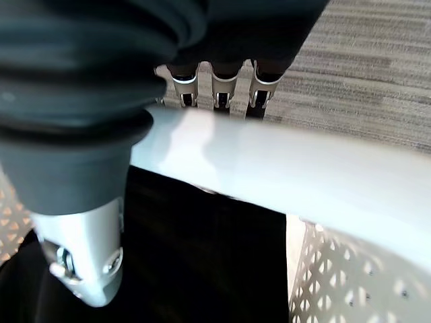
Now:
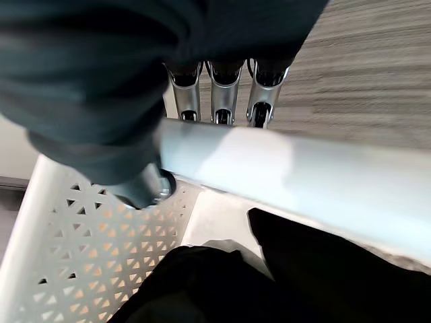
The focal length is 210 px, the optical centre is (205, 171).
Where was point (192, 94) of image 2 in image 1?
on the gripper
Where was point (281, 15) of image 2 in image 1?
on the gripper
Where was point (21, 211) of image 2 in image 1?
out of view
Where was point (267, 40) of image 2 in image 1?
on the gripper
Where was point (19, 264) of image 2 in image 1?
out of view
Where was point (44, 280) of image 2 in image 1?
out of view
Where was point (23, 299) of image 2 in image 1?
out of view
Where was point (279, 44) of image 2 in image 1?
on the gripper
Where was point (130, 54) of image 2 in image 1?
on the gripper
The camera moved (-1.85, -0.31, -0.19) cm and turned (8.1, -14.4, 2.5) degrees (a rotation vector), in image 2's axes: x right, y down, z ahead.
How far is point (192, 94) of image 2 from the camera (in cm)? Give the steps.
Same point in image 1: it moves with the camera, so can't triangulate
Depth ≈ 12.8 cm
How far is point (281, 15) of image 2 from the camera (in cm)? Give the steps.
Same point in image 1: it moves with the camera, so can't triangulate
Depth ≈ 5.8 cm
